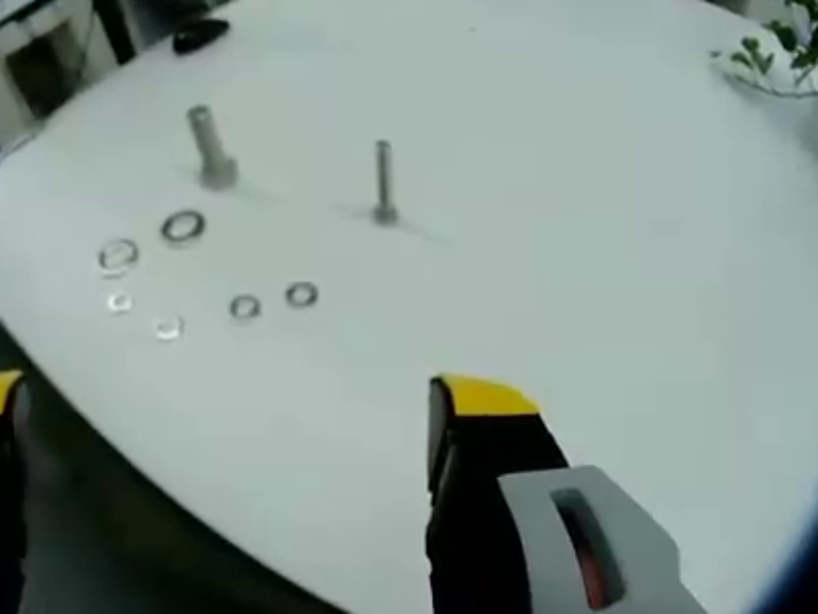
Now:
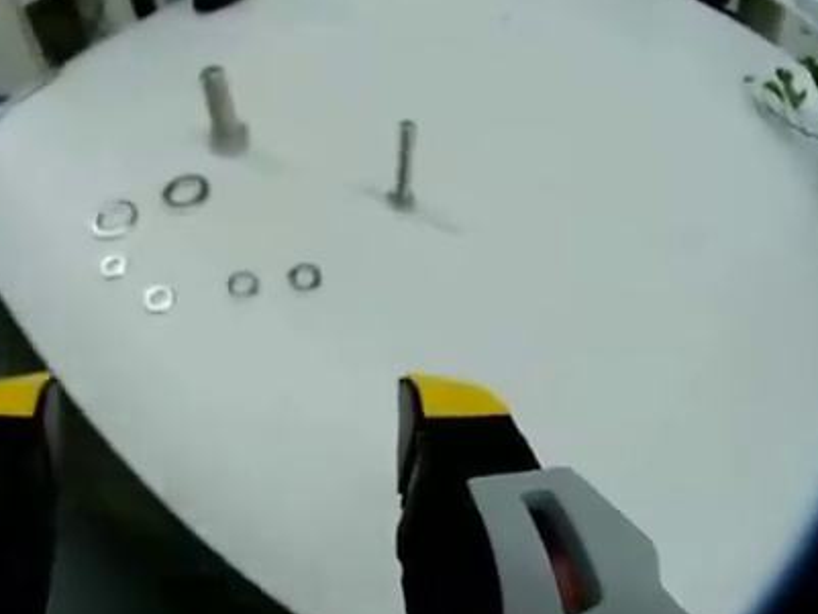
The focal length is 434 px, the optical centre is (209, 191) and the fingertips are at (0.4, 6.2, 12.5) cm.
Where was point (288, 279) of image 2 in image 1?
[286, 298]
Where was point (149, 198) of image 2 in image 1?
[148, 236]
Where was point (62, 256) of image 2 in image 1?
[70, 296]
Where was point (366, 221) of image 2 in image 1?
[355, 238]
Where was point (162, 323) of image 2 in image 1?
[172, 350]
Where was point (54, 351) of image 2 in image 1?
[71, 386]
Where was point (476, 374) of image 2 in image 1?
[497, 374]
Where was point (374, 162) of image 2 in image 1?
[355, 183]
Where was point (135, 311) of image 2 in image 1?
[145, 341]
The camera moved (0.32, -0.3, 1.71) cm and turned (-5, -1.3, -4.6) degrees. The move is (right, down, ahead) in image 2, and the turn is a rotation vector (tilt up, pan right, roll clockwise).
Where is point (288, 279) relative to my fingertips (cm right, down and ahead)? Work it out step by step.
Same point in image 1: (286, 298)
Lens distortion: too large to triangulate
Depth ≈ 23.4 cm
Right of the camera ≈ 4.4 cm
Down from the camera ≈ 4.9 cm
From the fingertips = (right, down, depth) − fingertips = (4.4, 4.9, 23.4) − (0.4, 6.2, 12.5) = (4.0, -1.3, 10.9) cm
Would closing now pinch that exact spot? no
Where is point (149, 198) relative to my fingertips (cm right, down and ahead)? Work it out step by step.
Same point in image 1: (148, 236)
Lens distortion: small
Without the rotation = (148, 236) rotated by (5, 1.3, 4.6) degrees = (156, 193)
Shift in x = 156 − 149 = 7 px, too small to triangulate
Depth ≈ 31.1 cm
Right of the camera = (x − centre x) × depth / focal length = (149 − 209) × 31.1 / 434 = -4.3 cm
Down from the camera = (y − centre y) × depth / focal length = (198 − 191) × 31.1 / 434 = 0.5 cm
From the fingertips = (right, down, depth) − fingertips = (-4.3, 0.5, 31.1) − (0.4, 6.2, 12.5) = (-4.7, -5.7, 18.6) cm
Would closing now pinch that exact spot? no
